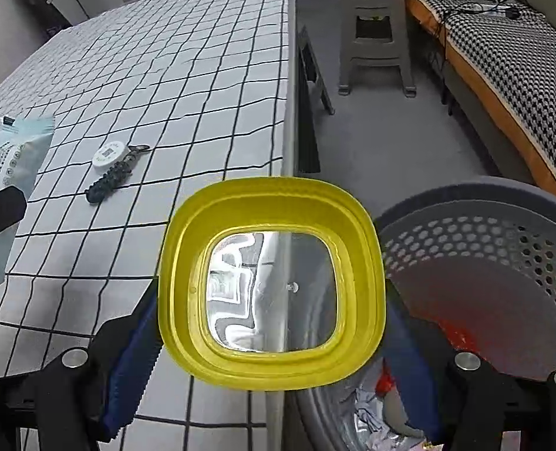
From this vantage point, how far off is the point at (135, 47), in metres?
0.560 m
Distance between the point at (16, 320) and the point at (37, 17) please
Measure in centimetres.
247.5 cm
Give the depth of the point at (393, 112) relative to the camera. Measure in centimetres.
148.0 cm
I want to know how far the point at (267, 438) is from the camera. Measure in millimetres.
148 mm
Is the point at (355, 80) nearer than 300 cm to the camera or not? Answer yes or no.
yes
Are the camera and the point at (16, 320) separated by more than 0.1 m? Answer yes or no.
yes
